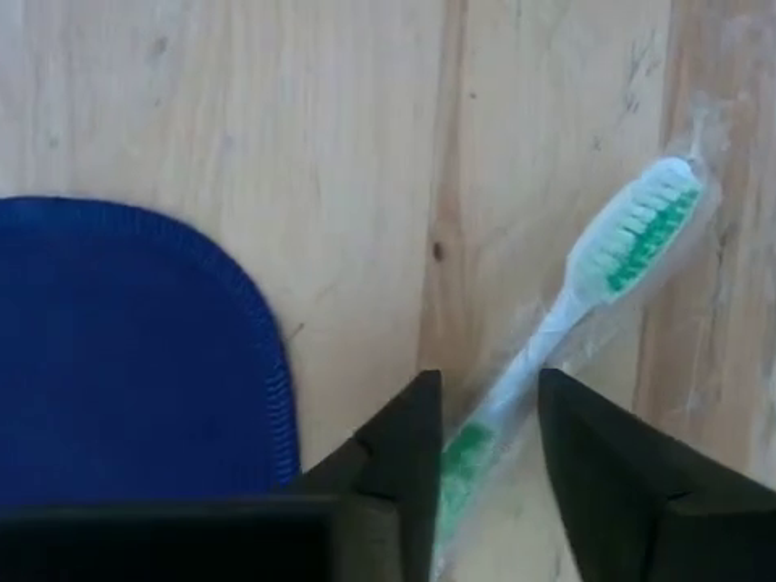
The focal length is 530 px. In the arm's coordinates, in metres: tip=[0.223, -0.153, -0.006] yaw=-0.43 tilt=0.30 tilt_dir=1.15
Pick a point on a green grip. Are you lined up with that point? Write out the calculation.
Green grip: at (464, 459)
Going straight down, the gripper lands at: (487, 386)
Gap right in the image ≈ -0.005 m
Gap up in the image ≈ -0.015 m
Image right, in the arm's axes = (cos(yaw), sin(yaw)) = (cos(-0.43), sin(-0.43)) = (0.909, -0.417)
Image up, in the arm's axes = (-sin(yaw), cos(yaw)) = (0.417, 0.909)
Move = gap right × image right + gap up × image up = -0.005 × (0.909, -0.417) + (-0.015) × (0.417, 0.909) = (-0.011, -0.012) m
Goal = tip + move = (0.223, -0.153) + (-0.011, -0.012) = (0.212, -0.165) m
Distance to move = √((-0.011)² + (-0.012)²) = 0.016 m
Lined up (within 0.02 m)? 0.016 < 0.02, so yes
